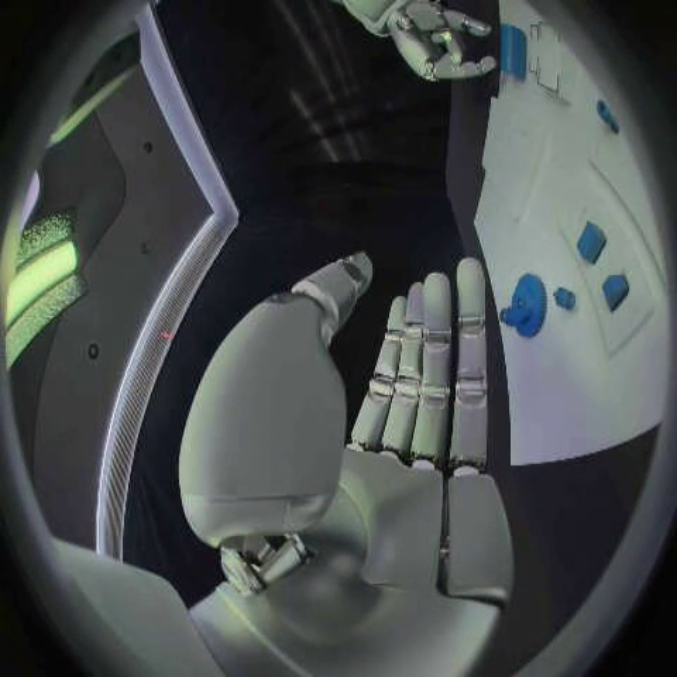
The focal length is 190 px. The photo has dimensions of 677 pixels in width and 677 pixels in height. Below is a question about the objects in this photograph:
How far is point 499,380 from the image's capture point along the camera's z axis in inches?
9.46

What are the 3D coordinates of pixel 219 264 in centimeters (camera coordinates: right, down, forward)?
(-94.2, -46.6, 126.8)

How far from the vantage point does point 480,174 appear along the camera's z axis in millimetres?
259

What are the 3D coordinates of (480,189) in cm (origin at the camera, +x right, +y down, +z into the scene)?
(27.6, -23.6, 27.0)

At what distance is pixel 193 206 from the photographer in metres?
1.125

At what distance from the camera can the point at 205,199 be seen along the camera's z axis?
1198 millimetres

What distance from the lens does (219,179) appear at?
127.7 centimetres

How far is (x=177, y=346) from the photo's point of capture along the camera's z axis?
103.8cm

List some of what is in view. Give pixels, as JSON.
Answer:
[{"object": "gear", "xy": [528, 303]}]

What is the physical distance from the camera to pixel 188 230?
112.2 cm

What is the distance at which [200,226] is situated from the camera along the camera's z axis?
120.7 centimetres
